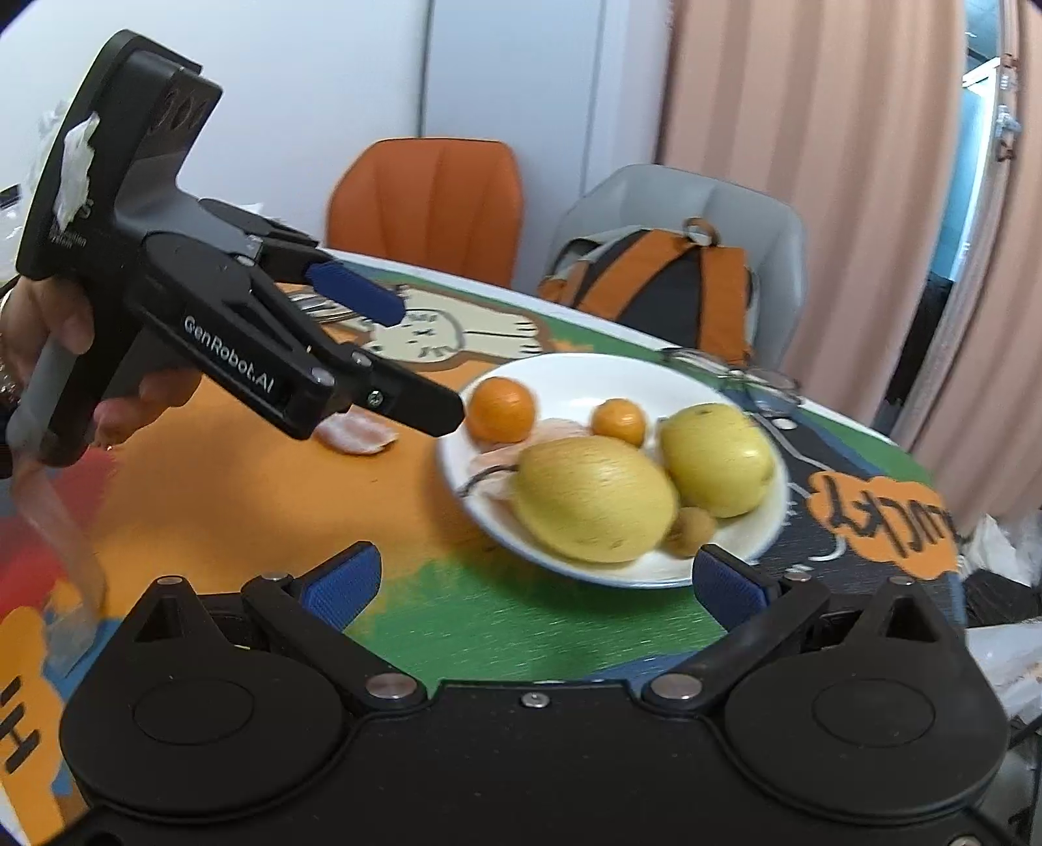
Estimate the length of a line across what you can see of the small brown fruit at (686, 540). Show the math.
Real size ≈ 2.7 cm
Edge pixels: (678, 557), (703, 511)
Size in pixels = √((703 - 678)² + (557 - 511)²) = 52 px
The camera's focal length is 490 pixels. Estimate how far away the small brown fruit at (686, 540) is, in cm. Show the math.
Distance = focal length · real size / size in pixels = 490 · 2.7 / 52 = 25.4 cm
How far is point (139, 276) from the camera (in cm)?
9.9
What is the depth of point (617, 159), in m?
1.000
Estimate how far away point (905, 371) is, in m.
1.229
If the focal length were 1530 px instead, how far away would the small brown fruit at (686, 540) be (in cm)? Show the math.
Distance = focal length · real size / size in pixels = 1530 · 2.7 / 52 = 79.4 cm
